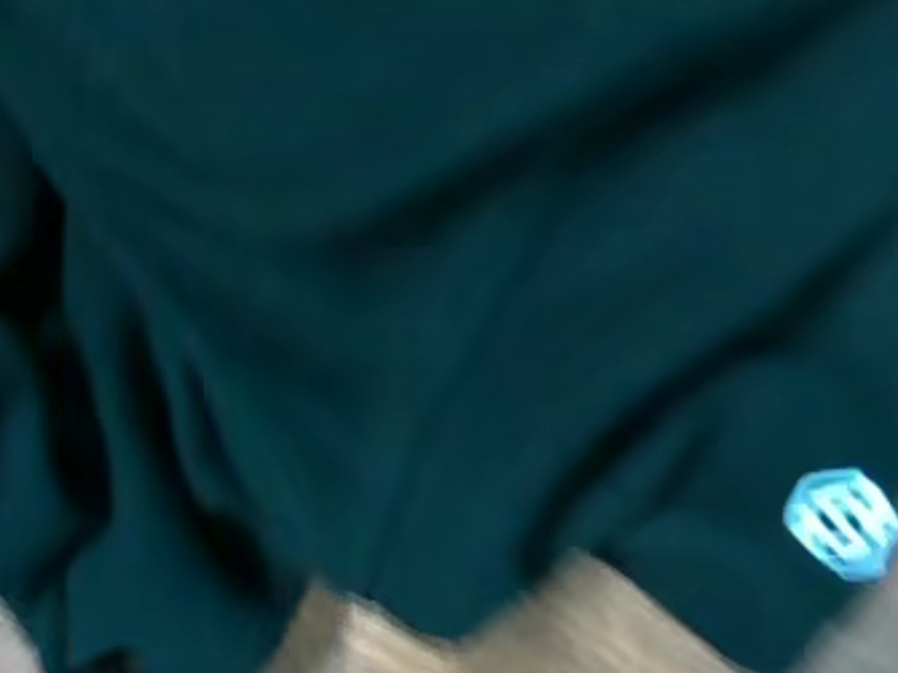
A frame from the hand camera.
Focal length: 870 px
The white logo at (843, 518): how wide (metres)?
0.022 metres.
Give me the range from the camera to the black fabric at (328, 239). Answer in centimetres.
13.3 centimetres.
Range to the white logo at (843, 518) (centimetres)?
15.4 centimetres.
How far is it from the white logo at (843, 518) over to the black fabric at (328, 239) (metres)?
0.099 metres.
